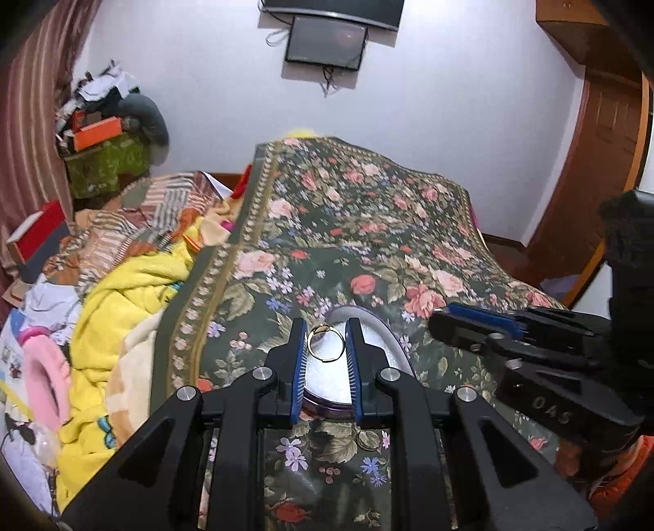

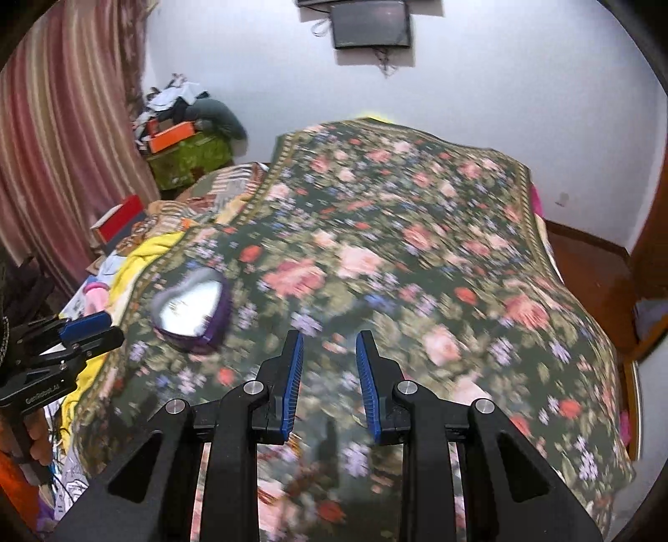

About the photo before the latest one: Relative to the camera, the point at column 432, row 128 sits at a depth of 128.3 cm.
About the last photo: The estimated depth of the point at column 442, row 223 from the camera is 46.2 cm.
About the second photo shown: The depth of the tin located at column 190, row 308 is 25.5 cm.
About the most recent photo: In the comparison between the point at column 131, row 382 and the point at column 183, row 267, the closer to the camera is the point at column 131, row 382.
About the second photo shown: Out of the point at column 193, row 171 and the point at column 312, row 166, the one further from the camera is the point at column 193, row 171.
